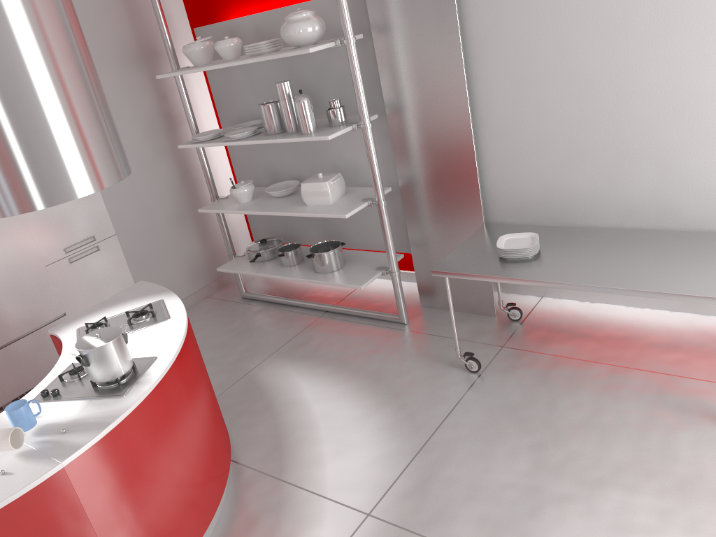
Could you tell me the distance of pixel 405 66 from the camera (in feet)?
12.5

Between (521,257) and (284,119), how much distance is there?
5.81ft

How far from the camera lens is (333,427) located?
137 inches

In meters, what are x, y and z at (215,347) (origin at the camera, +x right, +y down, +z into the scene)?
(-1.08, 0.59, 4.67)

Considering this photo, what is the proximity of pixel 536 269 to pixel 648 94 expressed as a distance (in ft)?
3.46

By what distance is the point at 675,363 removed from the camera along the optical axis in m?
3.39

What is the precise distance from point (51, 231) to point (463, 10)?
126 inches

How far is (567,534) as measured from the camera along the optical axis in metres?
2.52

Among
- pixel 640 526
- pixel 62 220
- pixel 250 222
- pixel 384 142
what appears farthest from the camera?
pixel 250 222

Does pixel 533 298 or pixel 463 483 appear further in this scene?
pixel 533 298

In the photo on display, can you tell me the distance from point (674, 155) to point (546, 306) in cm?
137

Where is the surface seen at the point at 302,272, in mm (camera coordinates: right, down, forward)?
(-410, 28, 4576)

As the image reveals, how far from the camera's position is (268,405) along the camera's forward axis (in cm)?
381

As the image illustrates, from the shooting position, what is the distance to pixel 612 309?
403 centimetres

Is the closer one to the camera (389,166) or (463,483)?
(463,483)

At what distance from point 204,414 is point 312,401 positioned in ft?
3.03

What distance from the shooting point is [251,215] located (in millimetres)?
5386

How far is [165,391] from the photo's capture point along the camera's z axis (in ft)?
8.57

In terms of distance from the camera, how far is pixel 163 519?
101 inches

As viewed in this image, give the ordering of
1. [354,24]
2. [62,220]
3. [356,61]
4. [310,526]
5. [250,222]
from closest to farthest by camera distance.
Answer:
[310,526] < [356,61] < [354,24] < [62,220] < [250,222]

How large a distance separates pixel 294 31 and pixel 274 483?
2.60m

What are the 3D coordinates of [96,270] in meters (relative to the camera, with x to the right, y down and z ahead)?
(-2.01, 0.02, 4.76)

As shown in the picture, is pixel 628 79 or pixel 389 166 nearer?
pixel 628 79
